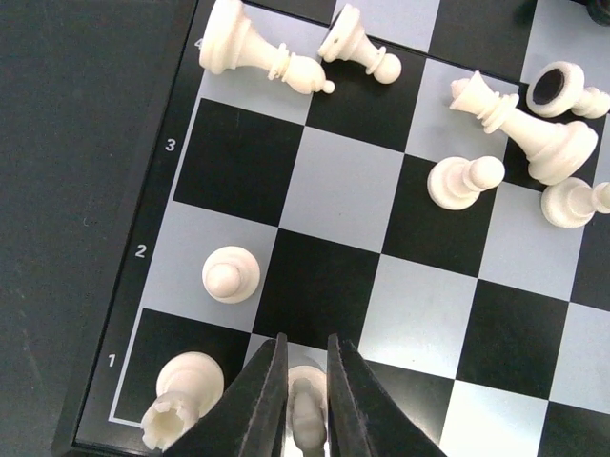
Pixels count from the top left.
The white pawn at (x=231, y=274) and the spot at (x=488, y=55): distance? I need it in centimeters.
10.5 centimeters.
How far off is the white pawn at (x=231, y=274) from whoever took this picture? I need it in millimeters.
86 millimeters.
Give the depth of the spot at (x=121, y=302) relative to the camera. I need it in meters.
0.105 meters.
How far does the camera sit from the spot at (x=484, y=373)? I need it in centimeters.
11.3 centimeters.
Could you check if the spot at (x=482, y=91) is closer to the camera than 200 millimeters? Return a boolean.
True
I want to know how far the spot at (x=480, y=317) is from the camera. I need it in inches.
4.5 inches.
